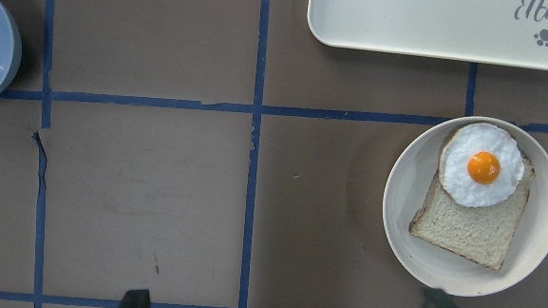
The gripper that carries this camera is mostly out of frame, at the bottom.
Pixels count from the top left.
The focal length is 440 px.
In gripper-forward terms, how far away is the bread from the tips?
a) 60.9 cm
b) 17.1 cm
c) 32.2 cm
d) 115.1 cm
c
In gripper-forward terms, how far away is the plate seen at (432, 264) from the tips?
a) 147.0 cm
b) 69.8 cm
c) 33.1 cm
c
Can you confirm the bread lies to the right of the end effector?
a) Yes
b) No
a
The gripper needs to line up with the plate seen at (432, 264); what side-to-side move does that take?
a) 20.0 cm right
b) 20.0 cm left
a
